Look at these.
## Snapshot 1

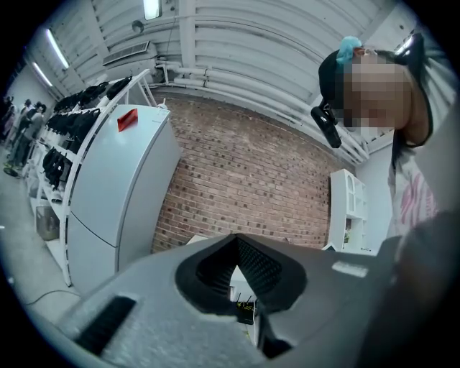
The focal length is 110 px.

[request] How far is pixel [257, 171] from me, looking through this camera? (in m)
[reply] 1.25
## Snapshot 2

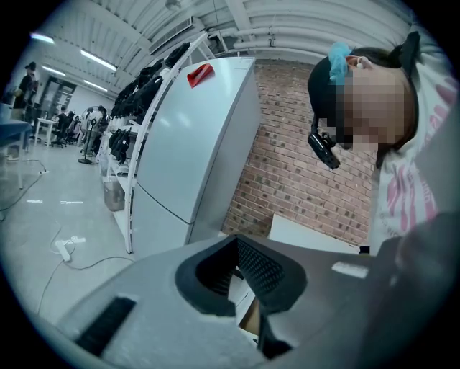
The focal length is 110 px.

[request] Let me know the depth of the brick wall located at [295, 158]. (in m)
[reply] 0.83
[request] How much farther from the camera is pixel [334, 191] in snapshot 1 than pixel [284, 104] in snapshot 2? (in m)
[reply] 0.44
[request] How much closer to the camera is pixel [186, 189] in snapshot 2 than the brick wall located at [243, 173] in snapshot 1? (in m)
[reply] 0.78
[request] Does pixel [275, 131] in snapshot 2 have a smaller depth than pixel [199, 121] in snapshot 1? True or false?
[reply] true
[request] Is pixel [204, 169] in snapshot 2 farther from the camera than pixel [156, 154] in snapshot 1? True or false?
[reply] false
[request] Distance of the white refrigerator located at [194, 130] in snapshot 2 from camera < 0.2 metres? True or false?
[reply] false
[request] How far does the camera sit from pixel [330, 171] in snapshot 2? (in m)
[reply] 0.72
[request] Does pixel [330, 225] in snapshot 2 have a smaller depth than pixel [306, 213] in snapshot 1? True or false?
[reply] true
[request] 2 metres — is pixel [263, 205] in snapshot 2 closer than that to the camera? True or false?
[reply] true
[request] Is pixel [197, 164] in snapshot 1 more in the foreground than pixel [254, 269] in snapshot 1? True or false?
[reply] false
